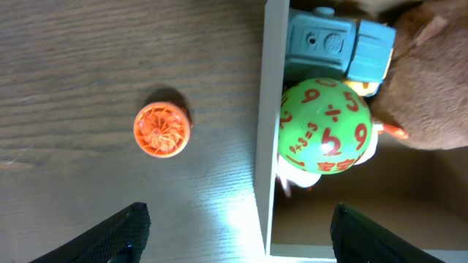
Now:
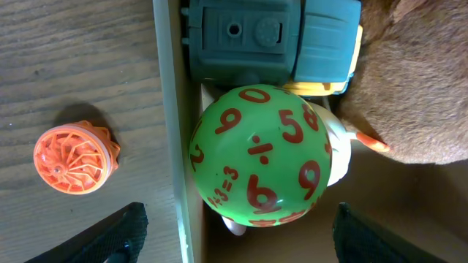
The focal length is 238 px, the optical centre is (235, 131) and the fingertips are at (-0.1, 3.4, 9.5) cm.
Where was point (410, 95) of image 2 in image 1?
[426, 95]
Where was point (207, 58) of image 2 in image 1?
[291, 58]
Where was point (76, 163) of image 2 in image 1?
[167, 131]
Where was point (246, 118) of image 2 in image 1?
[323, 94]
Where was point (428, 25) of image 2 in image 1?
[440, 48]
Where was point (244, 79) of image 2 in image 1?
[312, 75]
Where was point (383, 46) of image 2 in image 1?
[407, 61]
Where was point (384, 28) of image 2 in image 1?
[409, 49]
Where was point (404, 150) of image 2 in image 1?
[419, 137]
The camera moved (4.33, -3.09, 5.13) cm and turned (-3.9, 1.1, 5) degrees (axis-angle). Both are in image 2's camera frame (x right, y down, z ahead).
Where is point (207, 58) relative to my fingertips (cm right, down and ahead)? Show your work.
In image 1: (291, 58)
Lens distortion: small
Corrected for the turn = (291, 58) rotated by (3.9, -1.1, -5) degrees = (280, 36)
Parallax in x = 280 − 207 = 73 px
Pixels from centre = 280 − 235 = 45 px
Depth = (focal length × move right − pixels from centre × move ahead) ÷ parallax = (238 × 4.33 − 45 × 5.13) ÷ 73 = (1030.54 − 230.85) ÷ 73 = 799.69 ÷ 73 = 11.0 cm
Right of the camera = (x − centre x) × depth ÷ focal length = (207 − 235) × 11.0 ÷ 238 = -1.3 cm
Down from the camera = (y − centre y) × depth ÷ focal length = (58 − 131) × 11.0 ÷ 238 = -3.4 cm
Offset = (right, down, depth) − fingertips = (-1.3, -3.4, 11.0) − (-0.1, 3.4, 9.5) = (-1.2, -6.8, 1.5) cm
Between the fingers? no
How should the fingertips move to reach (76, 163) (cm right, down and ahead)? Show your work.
In image 1: (167, 131)
Lens distortion: small
Corrected for the turn = (167, 131) rotated by (3.9, -1.1, -5) degrees = (161, 121)
Parallax in x = 161 − 76 = 85 px
Pixels from centre = 161 − 235 = -74 px
Depth = (focal length × move right − pixels from centre × move ahead) ÷ parallax = (238 × 4.33 − (-74) × 5.13) ÷ 85 = (1030.54 − (-379.62)) ÷ 85 = 1410.16 ÷ 85 = 16.6 cm
Right of the camera = (x − centre x) × depth ÷ focal length = (76 − 235) × 16.6 ÷ 238 = -11.1 cm
Down from the camera = (y − centre y) × depth ÷ focal length = (163 − 131) × 16.6 ÷ 238 = 2.2 cm
Offset = (right, down, depth) − fingertips = (-11.1, 2.2, 16.6) − (-0.1, 3.4, 9.5) = (-11.0, -1.2, 7.1) cm
Between the fingers? no
